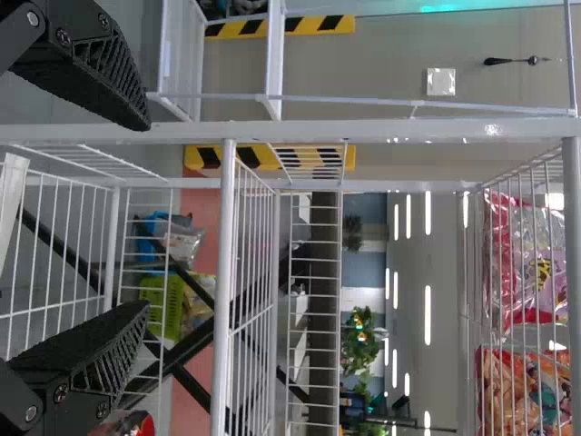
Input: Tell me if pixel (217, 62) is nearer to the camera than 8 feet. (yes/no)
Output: Yes
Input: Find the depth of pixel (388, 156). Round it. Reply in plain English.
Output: The image puts pixel (388, 156) at a depth of 5 feet.
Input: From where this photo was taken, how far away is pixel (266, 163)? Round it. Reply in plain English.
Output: From the look of it, pixel (266, 163) is 5 feet from the camera.
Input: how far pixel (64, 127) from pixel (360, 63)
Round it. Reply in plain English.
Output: The vector from pixel (64, 127) to pixel (360, 63) has a length of 5 feet.
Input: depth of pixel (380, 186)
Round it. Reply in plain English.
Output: Looking through the camera, pixel (380, 186) is about 2 feet away.
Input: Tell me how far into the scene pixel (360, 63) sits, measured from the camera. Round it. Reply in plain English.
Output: Pixel (360, 63) lies at roughly 5 feet from the camera.
